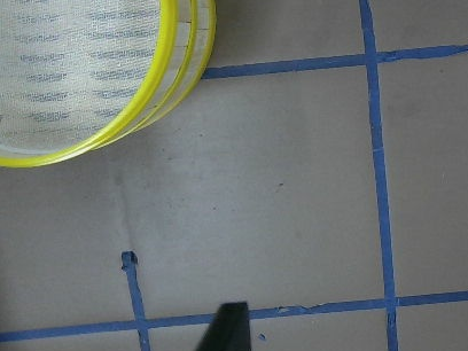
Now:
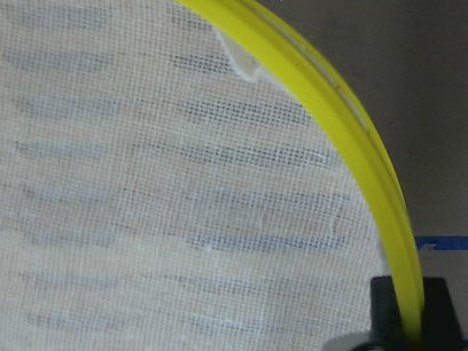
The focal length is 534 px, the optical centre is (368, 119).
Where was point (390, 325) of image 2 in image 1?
on the gripper
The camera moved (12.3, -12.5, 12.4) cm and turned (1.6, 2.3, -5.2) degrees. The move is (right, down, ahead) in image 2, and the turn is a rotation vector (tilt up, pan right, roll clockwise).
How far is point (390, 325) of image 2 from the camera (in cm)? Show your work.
Match in image 1: it moves with the camera, so can't triangulate
Depth by eye ≈ 13.0 cm
